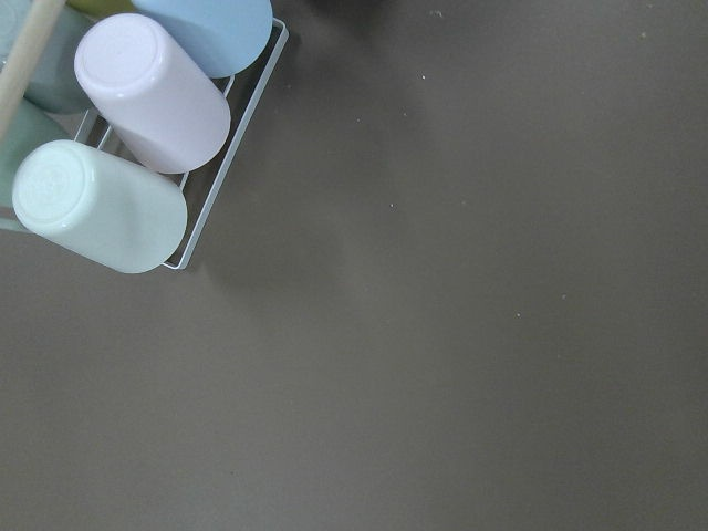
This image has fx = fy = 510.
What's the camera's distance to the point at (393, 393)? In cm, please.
It's about 42.5 centimetres away.
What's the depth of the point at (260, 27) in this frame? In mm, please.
339 millimetres.
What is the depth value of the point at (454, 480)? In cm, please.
Close to 42.2 centimetres.
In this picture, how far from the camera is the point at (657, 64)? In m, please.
Depth: 0.410 metres.
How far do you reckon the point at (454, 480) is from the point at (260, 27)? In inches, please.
~14.7 inches
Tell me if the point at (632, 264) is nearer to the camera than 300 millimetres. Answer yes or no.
no
